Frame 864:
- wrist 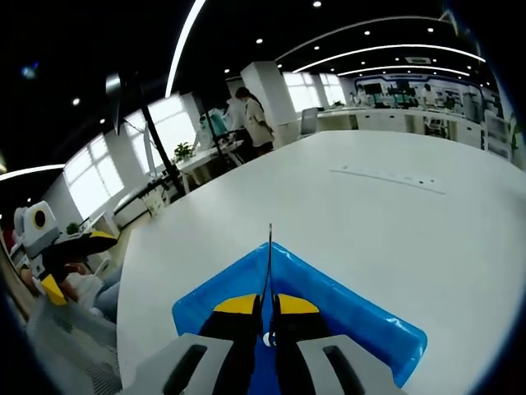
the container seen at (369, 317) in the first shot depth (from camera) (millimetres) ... 82
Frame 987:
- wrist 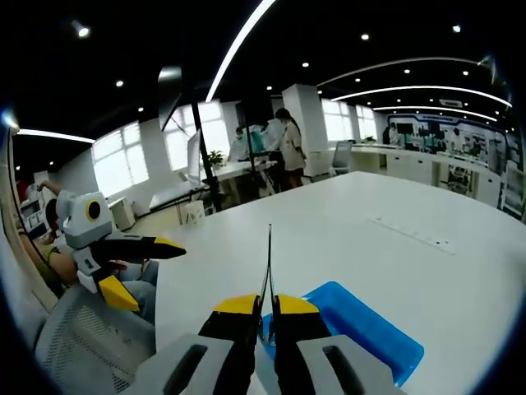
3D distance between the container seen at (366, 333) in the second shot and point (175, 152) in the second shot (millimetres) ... 4368
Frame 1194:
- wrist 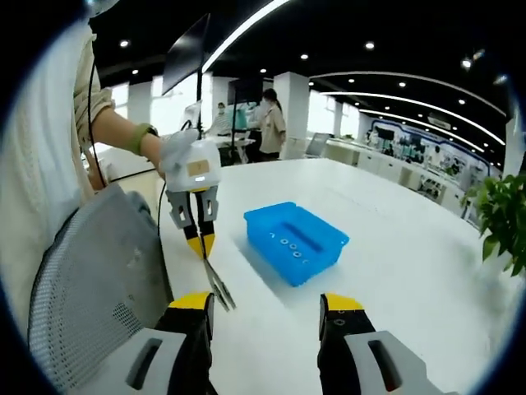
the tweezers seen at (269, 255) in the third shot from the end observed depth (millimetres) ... 165
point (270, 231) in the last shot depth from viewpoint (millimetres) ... 367
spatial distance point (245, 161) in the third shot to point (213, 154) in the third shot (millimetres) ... 2367
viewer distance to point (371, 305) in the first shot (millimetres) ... 83
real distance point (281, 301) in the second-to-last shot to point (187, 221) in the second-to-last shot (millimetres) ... 661
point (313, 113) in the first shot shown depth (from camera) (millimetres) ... 1937
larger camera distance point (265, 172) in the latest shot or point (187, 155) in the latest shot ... point (265, 172) in the latest shot
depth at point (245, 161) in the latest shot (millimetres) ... 2463
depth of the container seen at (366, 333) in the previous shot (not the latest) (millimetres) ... 147
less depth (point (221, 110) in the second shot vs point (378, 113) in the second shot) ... point (221, 110) in the second shot
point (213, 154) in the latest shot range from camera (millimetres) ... 196
